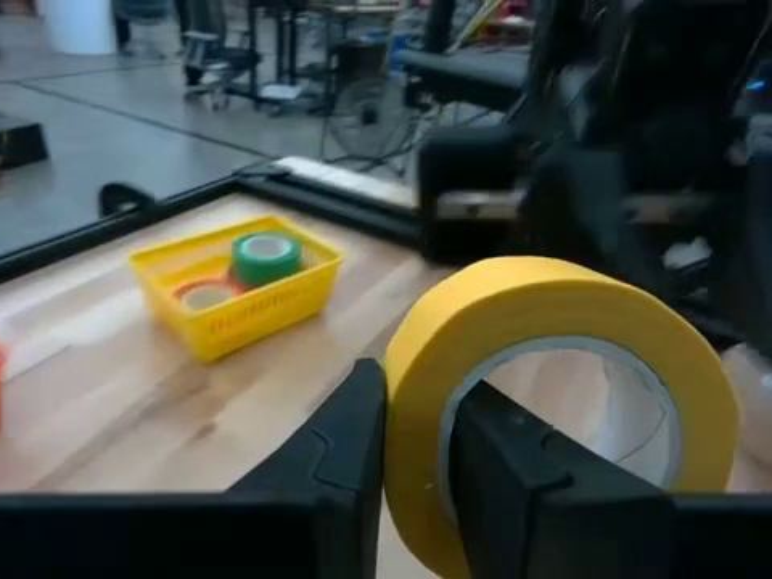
To retreat from the pale yellow tape at pixel column 515, row 299, should a gripper at the image's centre head right or left in the picture?
Answer:
left
A tray lid slides in from the camera's right side. Which is hidden first: the pale yellow tape at pixel column 515, row 299 or the green tape roll at pixel column 266, row 251?
Answer:
the pale yellow tape
